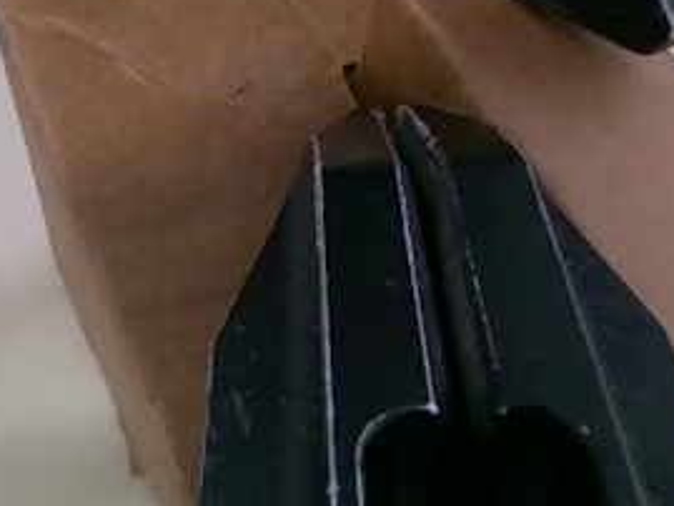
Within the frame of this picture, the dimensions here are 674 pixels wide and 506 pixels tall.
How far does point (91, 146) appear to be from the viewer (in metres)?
0.10

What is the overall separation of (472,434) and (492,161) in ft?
0.09

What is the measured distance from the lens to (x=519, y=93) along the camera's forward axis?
10.3 cm

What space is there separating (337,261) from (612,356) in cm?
1.9

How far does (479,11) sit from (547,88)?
12 mm

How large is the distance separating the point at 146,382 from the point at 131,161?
0.02m

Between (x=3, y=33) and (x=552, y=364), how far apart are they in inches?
2.95

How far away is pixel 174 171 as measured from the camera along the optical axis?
0.330 ft

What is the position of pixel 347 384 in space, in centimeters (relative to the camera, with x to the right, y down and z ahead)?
(0.1, 0.8, 6.1)

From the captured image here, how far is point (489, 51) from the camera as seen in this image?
0.10m

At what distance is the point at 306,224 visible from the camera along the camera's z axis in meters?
0.07

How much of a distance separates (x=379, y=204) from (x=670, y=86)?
51mm

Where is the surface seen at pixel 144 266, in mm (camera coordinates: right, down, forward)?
(-19, 1, 96)

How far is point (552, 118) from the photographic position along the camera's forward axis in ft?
0.33

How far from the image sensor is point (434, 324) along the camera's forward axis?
0.07 metres

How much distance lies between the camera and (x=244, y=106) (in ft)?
0.34

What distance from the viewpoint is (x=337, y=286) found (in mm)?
67

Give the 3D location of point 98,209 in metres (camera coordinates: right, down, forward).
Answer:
(-0.024, -0.004, 0.098)
